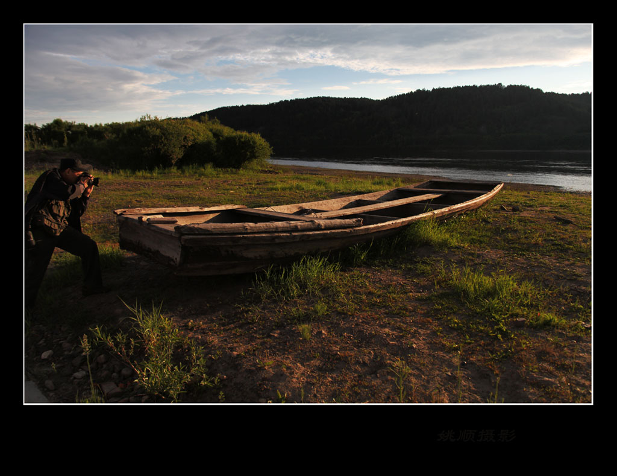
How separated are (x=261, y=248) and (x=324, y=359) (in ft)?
4.92

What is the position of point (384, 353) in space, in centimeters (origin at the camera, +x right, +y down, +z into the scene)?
(61, 94, 318)

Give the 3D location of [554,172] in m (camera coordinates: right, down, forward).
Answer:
(13.95, -3.73, 22.22)

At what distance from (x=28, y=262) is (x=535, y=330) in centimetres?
482

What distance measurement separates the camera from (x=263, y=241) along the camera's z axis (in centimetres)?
415

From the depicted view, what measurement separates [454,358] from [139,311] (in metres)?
3.09

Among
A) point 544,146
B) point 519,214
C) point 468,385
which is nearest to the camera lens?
point 468,385

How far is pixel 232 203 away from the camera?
32.1ft

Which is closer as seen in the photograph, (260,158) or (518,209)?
(518,209)

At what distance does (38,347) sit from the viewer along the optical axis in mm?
3689

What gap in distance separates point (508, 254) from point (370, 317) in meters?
2.84

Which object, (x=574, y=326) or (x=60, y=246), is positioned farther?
(x=60, y=246)

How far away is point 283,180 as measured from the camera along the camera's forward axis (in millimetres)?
14672

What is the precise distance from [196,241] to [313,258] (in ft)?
4.76

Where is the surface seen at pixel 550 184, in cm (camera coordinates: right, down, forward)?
(1019, -226, 1647)

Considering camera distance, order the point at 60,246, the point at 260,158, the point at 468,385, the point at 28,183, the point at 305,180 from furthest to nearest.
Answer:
the point at 260,158, the point at 305,180, the point at 28,183, the point at 60,246, the point at 468,385

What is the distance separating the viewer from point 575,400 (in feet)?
8.50

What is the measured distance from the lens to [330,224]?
471cm

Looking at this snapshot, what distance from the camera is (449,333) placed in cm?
343

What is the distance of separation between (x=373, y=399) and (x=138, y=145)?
1655 cm

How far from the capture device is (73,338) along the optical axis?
379 cm

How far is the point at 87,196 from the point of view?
4.33m

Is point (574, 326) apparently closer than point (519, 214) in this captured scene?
Yes
